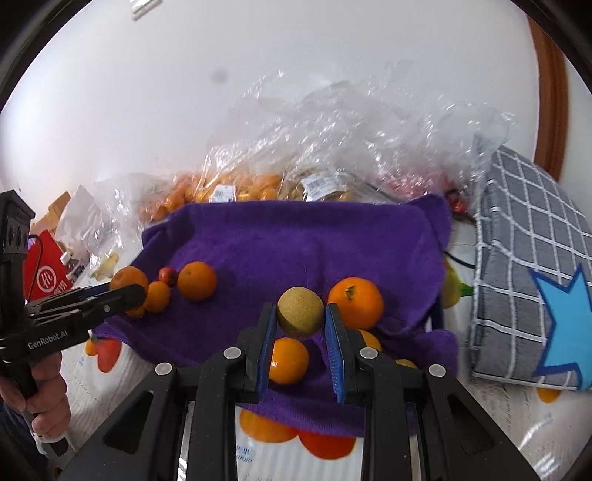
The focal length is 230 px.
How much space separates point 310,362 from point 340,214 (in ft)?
0.530

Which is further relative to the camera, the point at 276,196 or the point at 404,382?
the point at 276,196

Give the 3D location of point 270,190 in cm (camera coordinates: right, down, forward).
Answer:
(-4.4, -9.1, 32.8)

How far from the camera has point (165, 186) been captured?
0.369 meters

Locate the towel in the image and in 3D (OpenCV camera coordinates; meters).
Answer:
(296, 240), at (-0.005, -0.013, 0.261)

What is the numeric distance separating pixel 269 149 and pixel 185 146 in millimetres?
222

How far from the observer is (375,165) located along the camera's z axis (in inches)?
10.82

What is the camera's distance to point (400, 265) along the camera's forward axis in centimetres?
20.6

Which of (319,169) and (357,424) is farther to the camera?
(319,169)

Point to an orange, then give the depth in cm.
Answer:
(356, 303), 15.1 cm

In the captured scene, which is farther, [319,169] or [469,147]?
[319,169]

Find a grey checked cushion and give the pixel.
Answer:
(529, 266)

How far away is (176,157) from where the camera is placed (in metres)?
0.431

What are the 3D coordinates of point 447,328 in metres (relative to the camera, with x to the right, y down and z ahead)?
(0.125, 0.065, 0.157)

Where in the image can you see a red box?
(44,273)

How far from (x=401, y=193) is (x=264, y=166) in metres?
0.211

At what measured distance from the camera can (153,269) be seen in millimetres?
254

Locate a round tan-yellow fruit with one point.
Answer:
(300,311)

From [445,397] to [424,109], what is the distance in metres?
0.261

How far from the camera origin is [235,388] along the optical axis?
6.4 centimetres

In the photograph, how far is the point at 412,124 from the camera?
0.214 metres

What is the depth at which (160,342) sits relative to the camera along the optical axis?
0.180m
